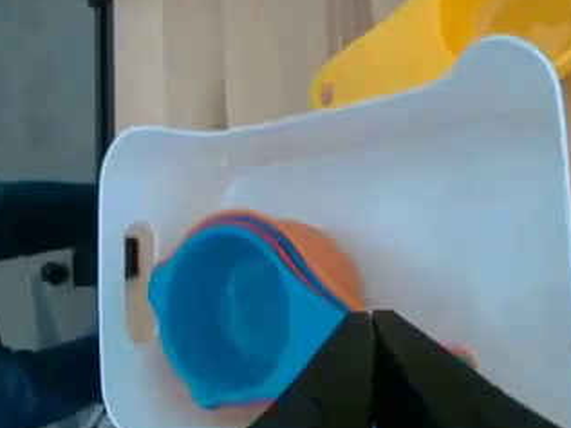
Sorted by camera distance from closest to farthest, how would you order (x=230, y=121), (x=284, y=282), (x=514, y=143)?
(x=284, y=282) < (x=514, y=143) < (x=230, y=121)

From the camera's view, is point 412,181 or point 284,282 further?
point 412,181

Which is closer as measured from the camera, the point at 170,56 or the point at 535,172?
the point at 535,172

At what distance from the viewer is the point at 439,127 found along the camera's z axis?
0.821ft

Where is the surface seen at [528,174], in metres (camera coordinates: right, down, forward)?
(0.101, -0.016, 0.239)

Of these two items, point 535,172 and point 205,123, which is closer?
point 535,172

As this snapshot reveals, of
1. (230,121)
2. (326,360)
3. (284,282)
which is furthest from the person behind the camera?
(230,121)

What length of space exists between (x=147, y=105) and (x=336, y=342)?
306mm

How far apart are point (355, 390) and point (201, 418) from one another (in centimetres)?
18.5

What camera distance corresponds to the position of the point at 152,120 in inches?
14.31

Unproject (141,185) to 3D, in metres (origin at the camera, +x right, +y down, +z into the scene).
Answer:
(-0.066, -0.013, 0.275)

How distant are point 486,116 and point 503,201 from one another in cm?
3.6

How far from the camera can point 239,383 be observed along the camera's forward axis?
0.234 m

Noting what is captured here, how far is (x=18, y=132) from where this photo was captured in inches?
65.66

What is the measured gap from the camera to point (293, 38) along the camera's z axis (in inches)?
12.31

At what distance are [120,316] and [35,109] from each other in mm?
1547

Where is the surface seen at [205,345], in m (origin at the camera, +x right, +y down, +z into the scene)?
(-0.034, 0.057, 0.250)

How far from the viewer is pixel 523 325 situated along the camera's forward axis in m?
0.234

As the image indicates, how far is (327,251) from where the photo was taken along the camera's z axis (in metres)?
0.258

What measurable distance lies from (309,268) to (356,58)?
9.9 centimetres

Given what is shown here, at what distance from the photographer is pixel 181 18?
359mm

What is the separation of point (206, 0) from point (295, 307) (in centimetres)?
21.3

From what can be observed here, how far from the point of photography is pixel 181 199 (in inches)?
11.67
